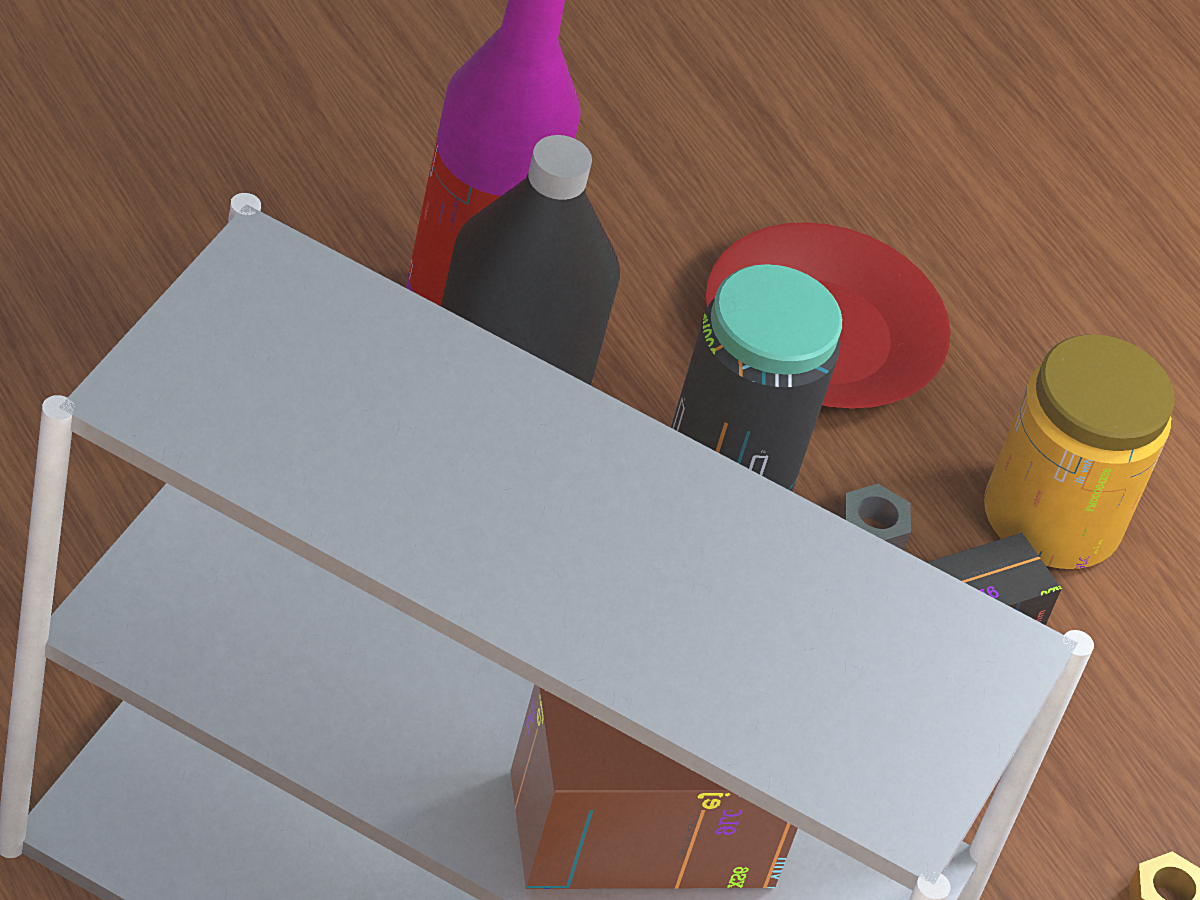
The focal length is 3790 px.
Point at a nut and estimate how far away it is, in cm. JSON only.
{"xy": [880, 511], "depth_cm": 220.1}
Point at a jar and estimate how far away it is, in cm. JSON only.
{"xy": [761, 370], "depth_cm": 207.7}
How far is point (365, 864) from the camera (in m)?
1.974
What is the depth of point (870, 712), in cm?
166.6
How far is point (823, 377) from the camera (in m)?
2.094
